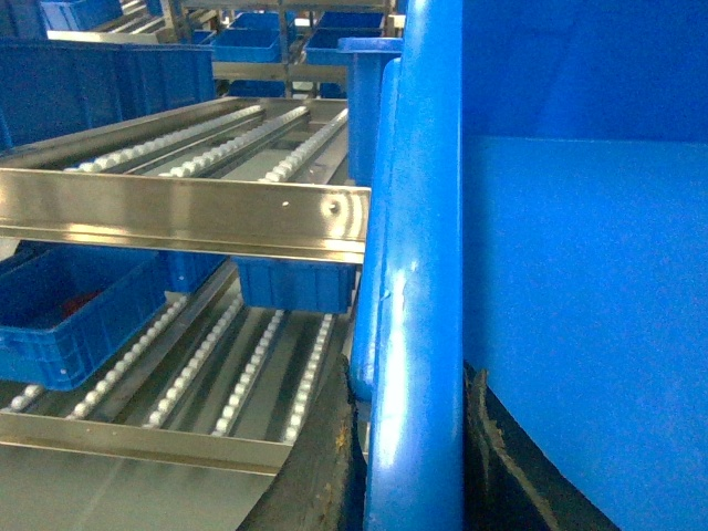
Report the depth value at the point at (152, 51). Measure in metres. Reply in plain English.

Relative to the camera, the point at (152, 51) sits at a depth of 1.036 m.

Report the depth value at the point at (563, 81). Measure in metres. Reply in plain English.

The estimated depth of the point at (563, 81) from the camera is 0.257 m.

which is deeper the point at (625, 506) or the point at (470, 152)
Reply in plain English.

In this photo, of the point at (625, 506) and the point at (470, 152), the more distant one is the point at (470, 152).

